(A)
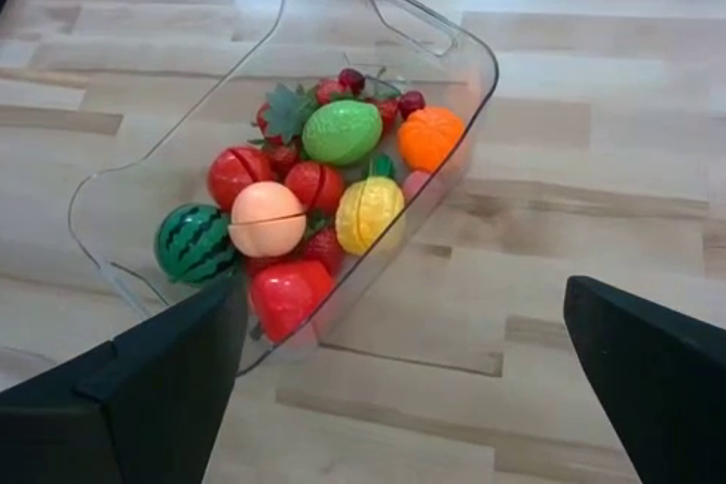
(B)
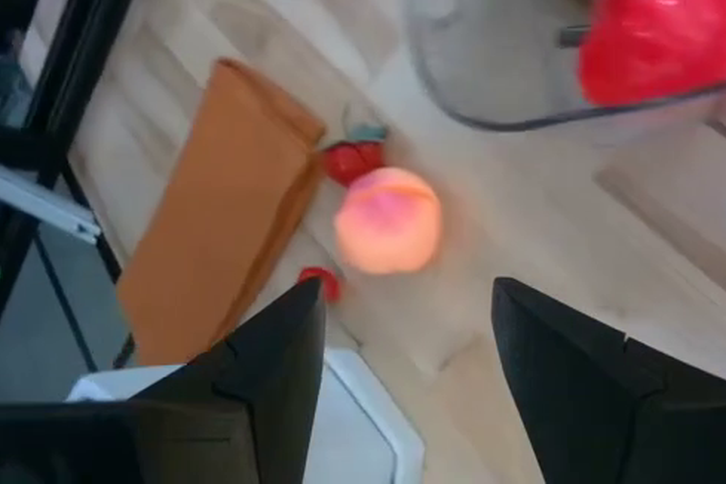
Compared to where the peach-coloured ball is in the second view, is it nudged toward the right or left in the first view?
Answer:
Left.
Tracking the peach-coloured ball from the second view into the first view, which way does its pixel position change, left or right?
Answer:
Left.
